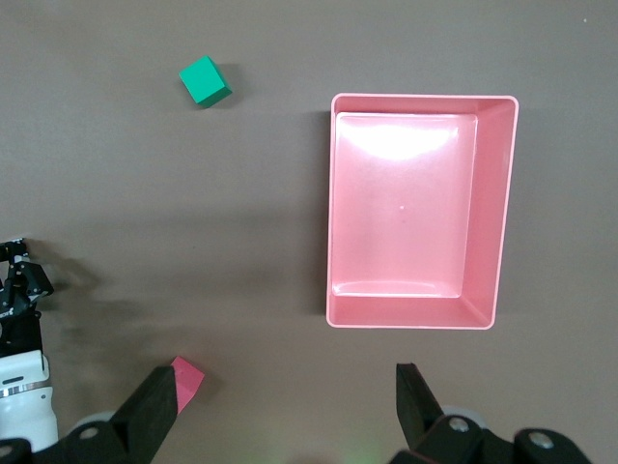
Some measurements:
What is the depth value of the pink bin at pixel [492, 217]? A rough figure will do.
0.53 metres.
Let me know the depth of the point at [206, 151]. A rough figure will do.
0.59 metres.
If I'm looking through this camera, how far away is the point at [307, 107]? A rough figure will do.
0.57 metres.
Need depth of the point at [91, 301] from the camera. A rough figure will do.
0.65 metres.
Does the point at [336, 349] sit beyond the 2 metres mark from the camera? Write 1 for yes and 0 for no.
0
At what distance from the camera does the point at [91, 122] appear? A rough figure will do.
0.59 metres.
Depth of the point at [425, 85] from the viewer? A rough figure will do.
0.56 metres.
